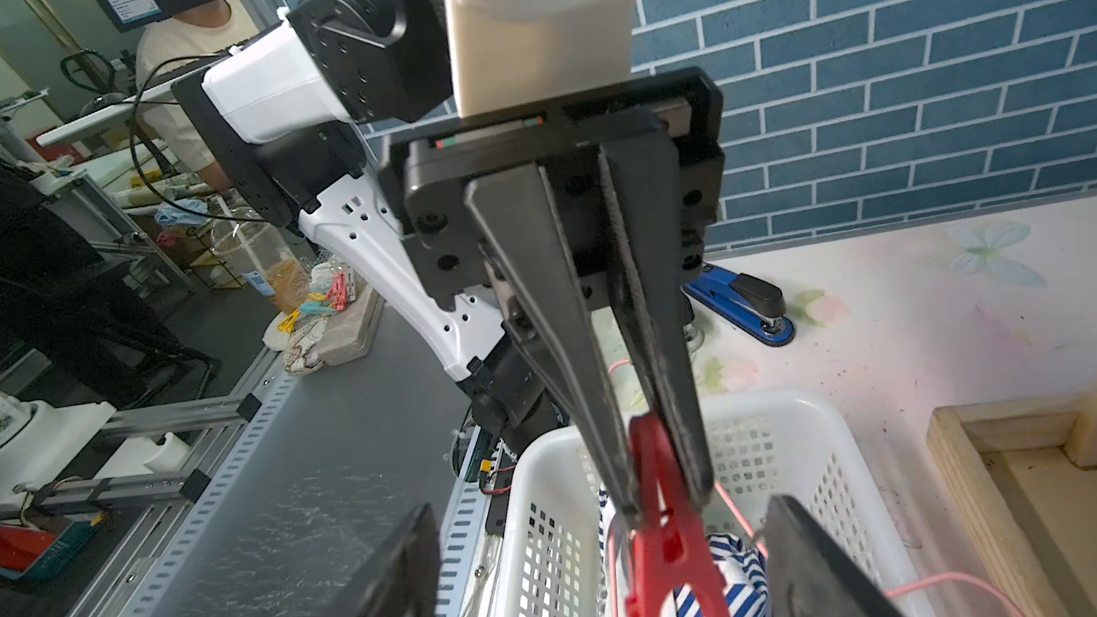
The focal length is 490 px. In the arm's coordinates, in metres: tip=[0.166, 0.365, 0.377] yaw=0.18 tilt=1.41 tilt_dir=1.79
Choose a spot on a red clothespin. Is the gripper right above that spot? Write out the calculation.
Red clothespin: pixel (672, 561)
Spot straight below the gripper: (626, 593)
Offset right in the image ≈ 0.011 m
Offset up in the image ≈ 0.005 m
Image right, in the arm's axes = (cos(yaw), sin(yaw)) = (cos(0.18), sin(0.18)) = (0.984, 0.179)
Image up, in the arm's axes = (-sin(yaw), cos(yaw)) = (-0.179, 0.984)
Move = offset right * image right + offset up * image up = 0.011 * (0.984, 0.179) + 0.005 * (-0.179, 0.984) = (0.010, 0.007) m
Target = tip + move = (0.166, 0.365) + (0.010, 0.007) = (0.176, 0.372) m
Distance to move = sqrt(0.010^2 + 0.007^2) = 0.012 m
Lined up (within 0.02 m)? 0.012 < 0.02, so yes
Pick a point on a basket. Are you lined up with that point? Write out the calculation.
Basket: pixel (783, 446)
Spot straight below the gripper: (626, 593)
Offset right in the image ≈ 0.089 m
Offset up in the image ≈ 0.188 m
Image right, in the arm's axes = (cos(yaw), sin(yaw)) = (cos(0.18), sin(0.18)) = (0.984, 0.179)
Image up, in the arm's axes = (-sin(yaw), cos(yaw)) = (-0.179, 0.984)
Move = offset right * image right + offset up * image up = 0.089 * (0.984, 0.179) + 0.188 * (-0.179, 0.984) = (0.054, 0.201) m
Target = tip + move = (0.166, 0.365) + (0.054, 0.201) = (0.220, 0.566) m
Distance to move = sqrt(0.054^2 + 0.201^2) = 0.208 m
Lined up (within 0.02 m)? 0.208 >= 0.02, so no
